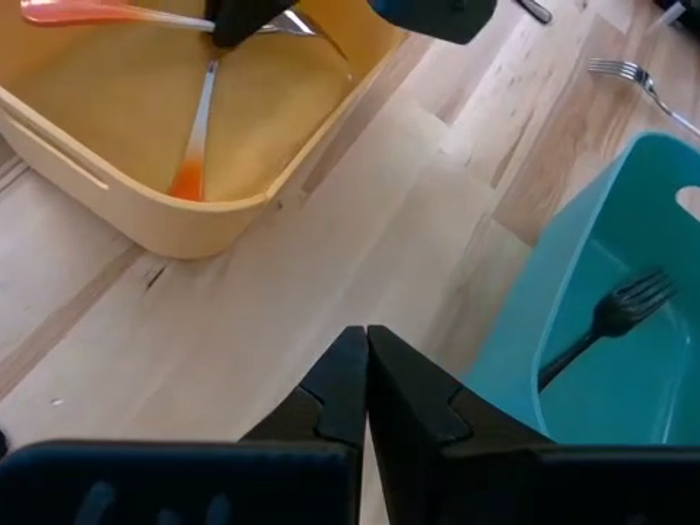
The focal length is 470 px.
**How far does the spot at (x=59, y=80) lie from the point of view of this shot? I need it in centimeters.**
22.3 cm

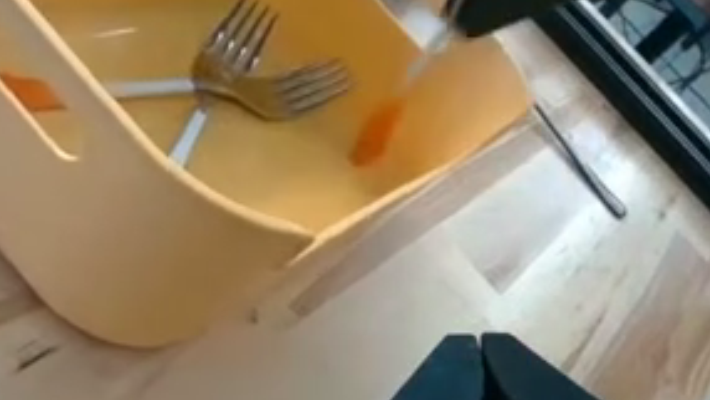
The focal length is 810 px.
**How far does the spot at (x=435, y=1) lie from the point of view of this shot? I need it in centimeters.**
33.9 cm

